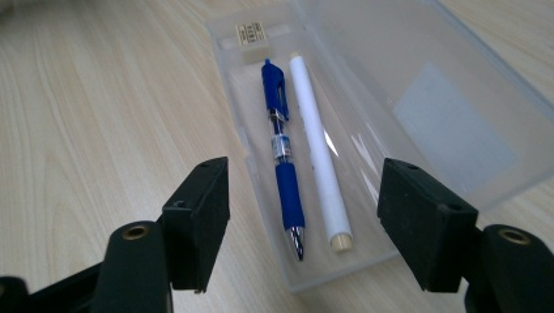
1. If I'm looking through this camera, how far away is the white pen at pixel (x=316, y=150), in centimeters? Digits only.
16.9
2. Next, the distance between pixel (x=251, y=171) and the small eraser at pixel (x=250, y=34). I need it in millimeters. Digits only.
117
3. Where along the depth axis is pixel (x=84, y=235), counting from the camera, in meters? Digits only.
0.164
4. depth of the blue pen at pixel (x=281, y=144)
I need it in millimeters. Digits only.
173
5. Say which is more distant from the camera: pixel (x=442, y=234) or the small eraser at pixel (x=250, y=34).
small eraser at pixel (x=250, y=34)
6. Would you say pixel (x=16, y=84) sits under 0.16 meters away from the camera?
nope
